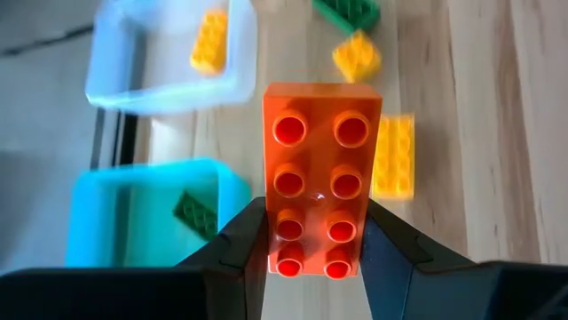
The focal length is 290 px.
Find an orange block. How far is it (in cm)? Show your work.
Location: (320, 116)
Opposite edges: (265, 178), (370, 182)
Span in pixels = sqrt((370 - 265)^2 + (182 - 178)^2) = 105 px
Real span ≈ 3.0 cm
Distance = focal length * real span / span in pixels = 290 * 3.0 / 105 = 8.3 cm
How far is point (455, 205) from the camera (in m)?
0.227
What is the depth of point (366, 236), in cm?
8.6
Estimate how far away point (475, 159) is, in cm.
22.7
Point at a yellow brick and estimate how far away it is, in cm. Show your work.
Location: (358, 59)
Opposite edges: (344, 42), (369, 76)
Span in pixels = sqrt((369 - 344)^2 + (76 - 42)^2) = 42 px
Real span ≈ 3.9 cm
Distance = focal length * real span / span in pixels = 290 * 3.9 / 42 = 26.9 cm
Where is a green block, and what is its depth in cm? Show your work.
Location: (353, 14)
Opposite edges: (325, 17), (379, 17)
Span in pixels = 379 - 325 = 54 px
Real span ≈ 5.1 cm
Distance = focal length * real span / span in pixels = 290 * 5.1 / 54 = 27.4 cm
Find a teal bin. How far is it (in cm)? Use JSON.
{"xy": [127, 230], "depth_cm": 34.7}
